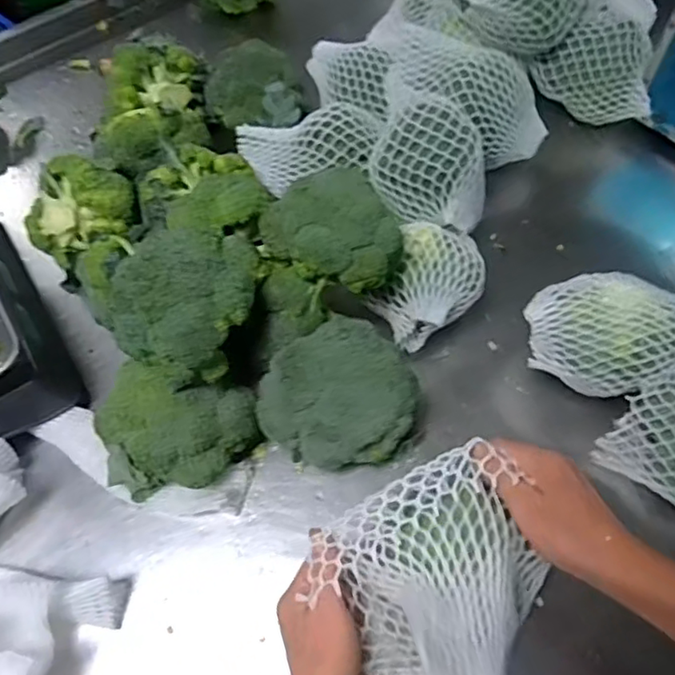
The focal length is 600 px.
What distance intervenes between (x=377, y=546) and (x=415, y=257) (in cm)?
26.6

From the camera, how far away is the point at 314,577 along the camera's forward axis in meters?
0.425

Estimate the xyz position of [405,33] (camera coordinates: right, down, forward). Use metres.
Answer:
(0.076, -0.342, 0.678)

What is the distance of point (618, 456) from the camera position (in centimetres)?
53.6

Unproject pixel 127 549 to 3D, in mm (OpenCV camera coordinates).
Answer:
(-190, 192, 547)

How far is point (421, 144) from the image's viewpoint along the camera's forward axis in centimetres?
57.7

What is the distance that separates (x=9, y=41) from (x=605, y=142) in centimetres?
82.1

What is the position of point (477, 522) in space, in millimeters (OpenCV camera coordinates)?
(95, 127, 413)

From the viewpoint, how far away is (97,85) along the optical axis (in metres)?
0.825

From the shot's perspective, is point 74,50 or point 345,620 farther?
point 74,50

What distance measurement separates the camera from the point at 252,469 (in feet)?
1.877

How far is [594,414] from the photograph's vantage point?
56.8 cm

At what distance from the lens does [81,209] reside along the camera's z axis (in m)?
0.622

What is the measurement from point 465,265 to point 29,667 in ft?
1.569

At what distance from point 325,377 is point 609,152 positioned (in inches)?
20.40

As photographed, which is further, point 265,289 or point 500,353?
point 500,353

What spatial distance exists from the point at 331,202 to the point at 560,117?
43.3cm

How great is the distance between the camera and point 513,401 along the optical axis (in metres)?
0.601

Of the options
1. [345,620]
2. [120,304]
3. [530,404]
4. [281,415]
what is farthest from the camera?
[530,404]

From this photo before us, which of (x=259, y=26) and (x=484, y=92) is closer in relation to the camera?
(x=484, y=92)

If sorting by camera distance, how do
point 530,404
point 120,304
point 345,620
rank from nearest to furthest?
point 345,620 < point 120,304 < point 530,404

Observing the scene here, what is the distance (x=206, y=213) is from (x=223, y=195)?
0.022m

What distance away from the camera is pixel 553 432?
0.589 meters
